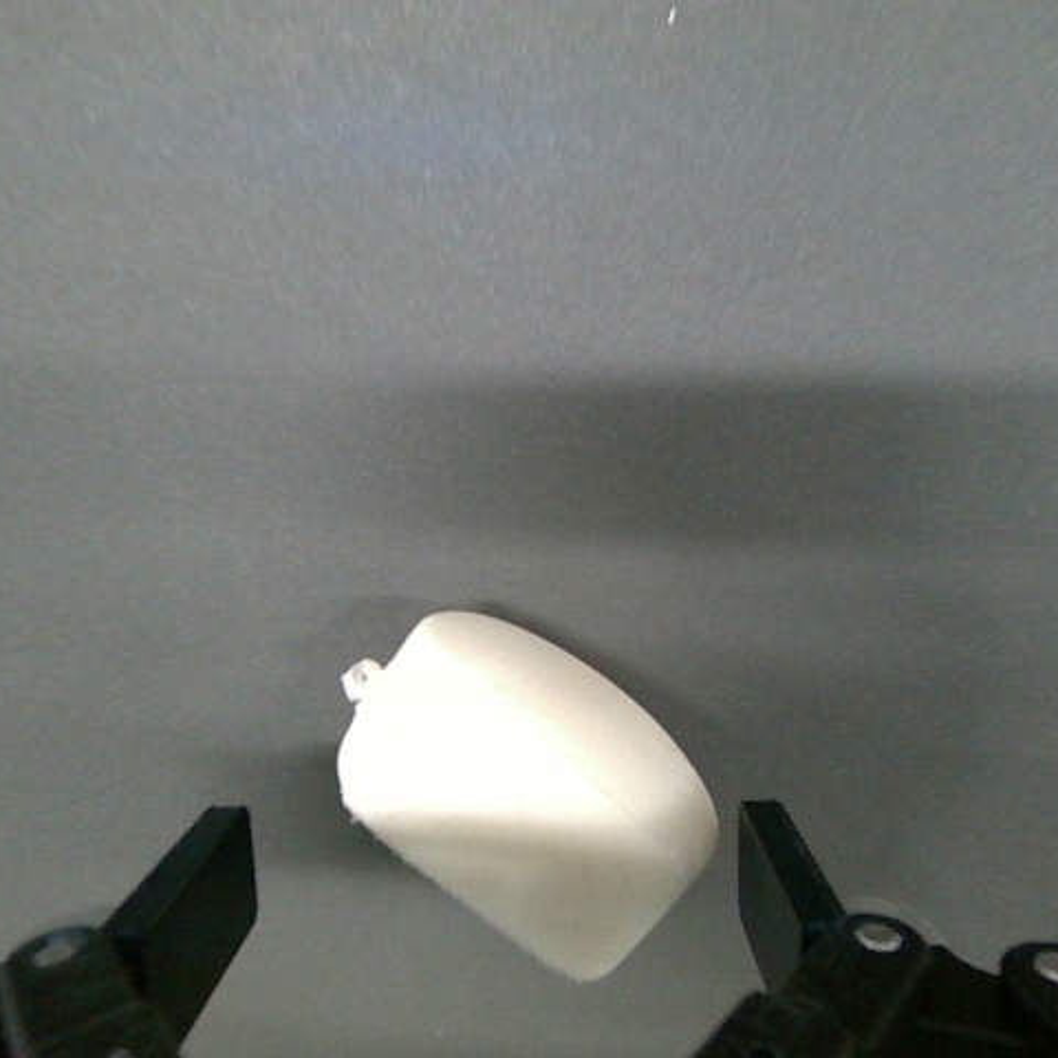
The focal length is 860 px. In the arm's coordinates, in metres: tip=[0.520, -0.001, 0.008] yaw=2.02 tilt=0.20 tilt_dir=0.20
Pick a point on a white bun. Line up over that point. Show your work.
White bun: at (527, 796)
Going straight down, the gripper lands at: (499, 861)
Error right in the image ≈ 0.008 m
Error up in the image ≈ 0.028 m
Image right, in the arm's axes = (cos(yaw), sin(yaw)) = (cos(2.02), sin(2.02)) = (-0.434, 0.901)
Image up, in the arm's axes = (-sin(yaw), cos(yaw)) = (-0.901, -0.434)
Move = error right * image right + error up * image up = 0.008 * (-0.434, 0.901) + 0.028 * (-0.901, -0.434) = (-0.029, -0.005) m
Target = tip + move = (0.520, -0.001) + (-0.029, -0.005) = (0.491, -0.006) m
Distance to move = sqrt((-0.029)^2 + (-0.005)^2) = 0.029 m
Lined up already (within 0.02 m)? 0.029 >= 0.02, so no
